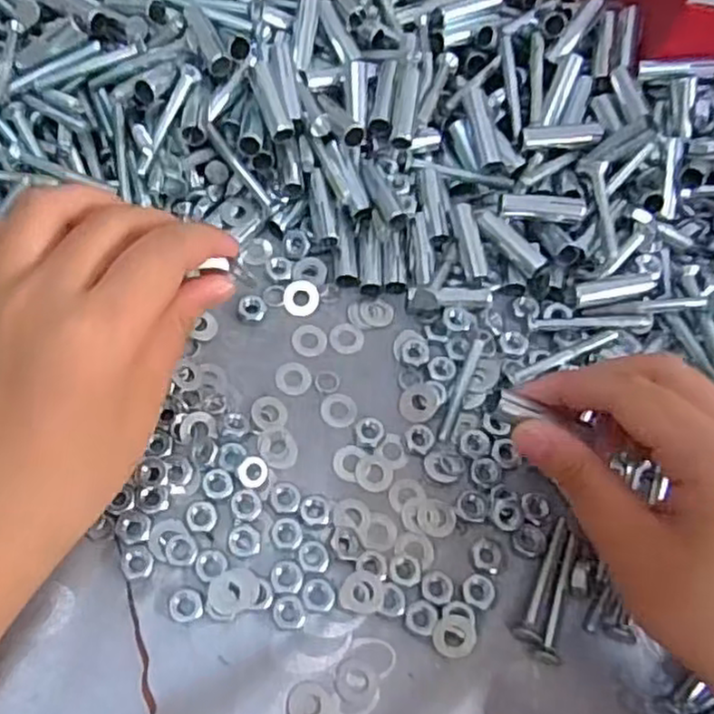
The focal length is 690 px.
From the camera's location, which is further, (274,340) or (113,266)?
(274,340)

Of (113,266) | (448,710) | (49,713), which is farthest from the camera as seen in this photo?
(448,710)

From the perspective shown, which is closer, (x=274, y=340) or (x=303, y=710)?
(x=303, y=710)

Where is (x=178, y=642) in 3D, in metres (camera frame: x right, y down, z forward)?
(-0.070, 0.111, 0.254)

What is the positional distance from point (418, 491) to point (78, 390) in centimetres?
15.7

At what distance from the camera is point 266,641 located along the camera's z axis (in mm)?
263

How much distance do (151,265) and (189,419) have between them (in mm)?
97

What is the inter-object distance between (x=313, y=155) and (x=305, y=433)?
138 millimetres

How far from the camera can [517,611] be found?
0.929 ft

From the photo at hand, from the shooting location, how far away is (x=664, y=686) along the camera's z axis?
0.922 ft

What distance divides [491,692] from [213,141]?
26.9 cm

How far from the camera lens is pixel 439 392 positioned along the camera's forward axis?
0.32m

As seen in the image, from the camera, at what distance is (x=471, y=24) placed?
0.41 meters

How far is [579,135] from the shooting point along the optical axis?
373 mm

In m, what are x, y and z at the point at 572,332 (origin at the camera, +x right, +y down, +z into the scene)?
(0.098, -0.009, 0.344)

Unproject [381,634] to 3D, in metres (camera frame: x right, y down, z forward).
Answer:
(0.007, 0.111, 0.271)

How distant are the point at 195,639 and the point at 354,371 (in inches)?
5.36

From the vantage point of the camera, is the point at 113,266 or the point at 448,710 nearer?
the point at 113,266

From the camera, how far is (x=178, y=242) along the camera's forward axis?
22.2 cm

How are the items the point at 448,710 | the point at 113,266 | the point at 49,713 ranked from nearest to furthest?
the point at 113,266
the point at 49,713
the point at 448,710

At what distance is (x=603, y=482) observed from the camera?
0.813 feet

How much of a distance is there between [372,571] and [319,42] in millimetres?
271

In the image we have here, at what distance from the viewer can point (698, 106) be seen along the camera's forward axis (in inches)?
14.64
